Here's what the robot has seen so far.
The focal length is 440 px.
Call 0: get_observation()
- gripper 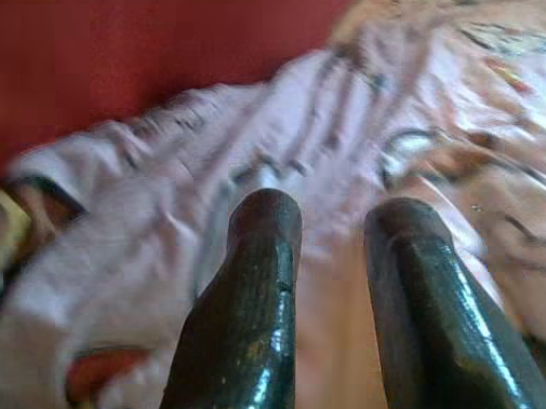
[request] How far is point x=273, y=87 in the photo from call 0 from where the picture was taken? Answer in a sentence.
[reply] From the lens, point x=273, y=87 in the photo from call 0 is about 45.1 cm away.
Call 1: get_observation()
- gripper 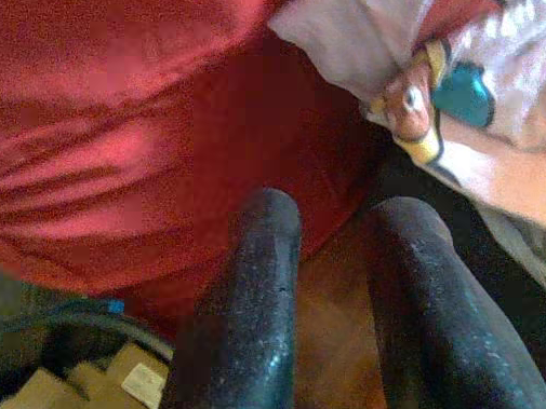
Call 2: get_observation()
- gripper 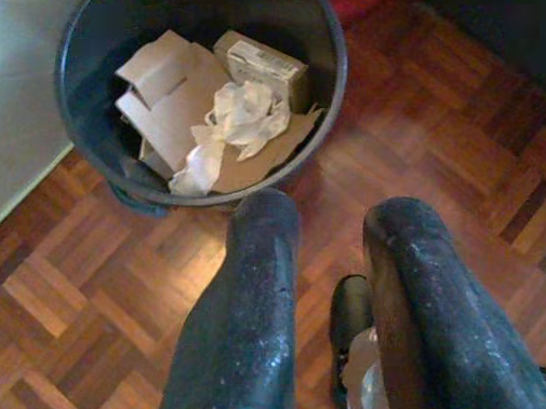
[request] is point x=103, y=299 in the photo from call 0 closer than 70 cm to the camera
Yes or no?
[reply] yes
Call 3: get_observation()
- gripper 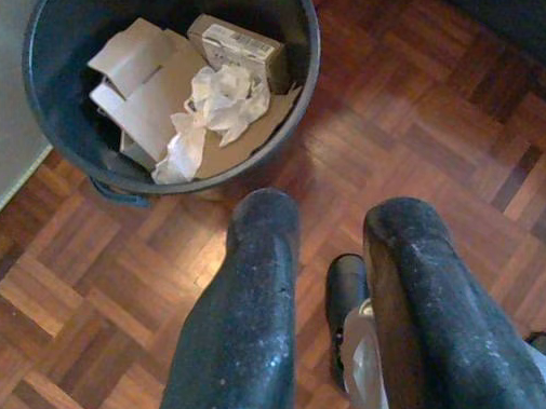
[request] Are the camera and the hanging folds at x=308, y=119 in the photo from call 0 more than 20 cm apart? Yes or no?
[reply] yes
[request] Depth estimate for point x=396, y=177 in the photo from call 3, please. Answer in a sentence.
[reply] From the lens, point x=396, y=177 in the photo from call 3 is about 66.4 cm away.
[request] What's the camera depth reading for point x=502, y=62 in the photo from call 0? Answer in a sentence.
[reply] The distance between the camera and point x=502, y=62 in the photo from call 0 comes out to 71.5 cm.
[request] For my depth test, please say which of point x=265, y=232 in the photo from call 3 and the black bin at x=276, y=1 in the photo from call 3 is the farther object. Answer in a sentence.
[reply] Comparing how far point x=265, y=232 in the photo from call 3 and the black bin at x=276, y=1 in the photo from call 3 are from the camera, the farther is the black bin at x=276, y=1 in the photo from call 3.
